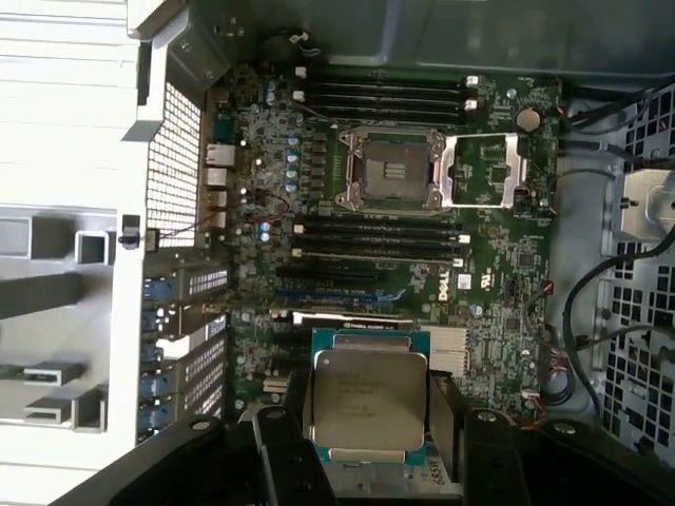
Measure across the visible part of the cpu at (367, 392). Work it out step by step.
True size ≈ 5.0 cm
Endpoints: (366, 461), (369, 331)
Size in pixels = √((369 - 366)² + (461 - 331)²) = 130 px
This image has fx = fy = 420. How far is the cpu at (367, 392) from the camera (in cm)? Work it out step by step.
Distance = focal length · true size / size in pixels = 420 · 5.0 / 130 = 16.2 cm
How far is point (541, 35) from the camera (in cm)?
29.8
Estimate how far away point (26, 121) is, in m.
0.40
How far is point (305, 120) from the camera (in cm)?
37.1
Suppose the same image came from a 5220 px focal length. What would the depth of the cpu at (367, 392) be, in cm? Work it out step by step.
Distance = focal length · true size / size in pixels = 5220 · 5.0 / 130 = 200.8 cm
